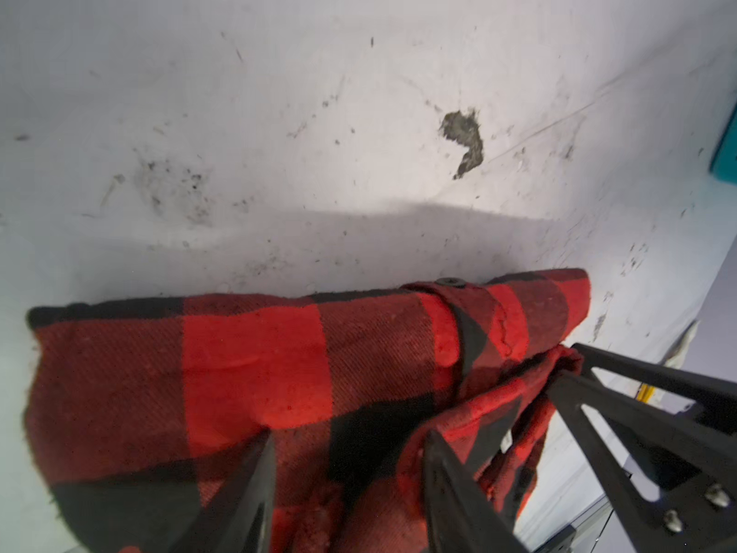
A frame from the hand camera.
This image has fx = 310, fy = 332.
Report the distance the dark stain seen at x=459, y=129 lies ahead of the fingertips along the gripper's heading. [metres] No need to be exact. I'd say 0.09 m.
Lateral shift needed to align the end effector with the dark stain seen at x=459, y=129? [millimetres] For the dark stain seen at x=459, y=129: 49 mm right.
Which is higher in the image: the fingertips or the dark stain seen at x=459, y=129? In the image, the dark stain seen at x=459, y=129 appears higher than the fingertips.
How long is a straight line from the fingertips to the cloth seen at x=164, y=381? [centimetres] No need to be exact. 6 cm in a straight line.
